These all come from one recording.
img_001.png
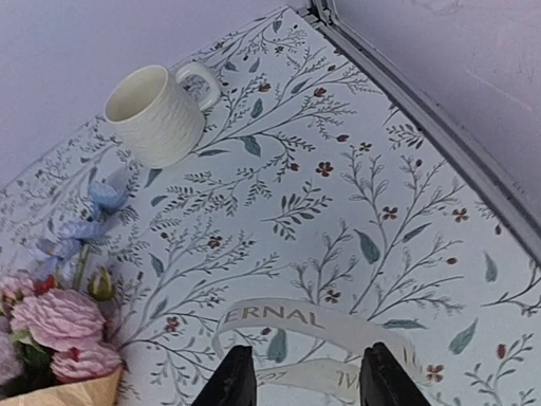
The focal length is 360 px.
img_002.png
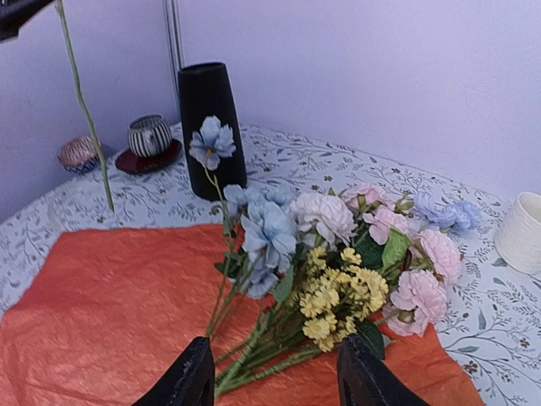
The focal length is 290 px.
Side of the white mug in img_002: right.
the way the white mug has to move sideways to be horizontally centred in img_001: right.
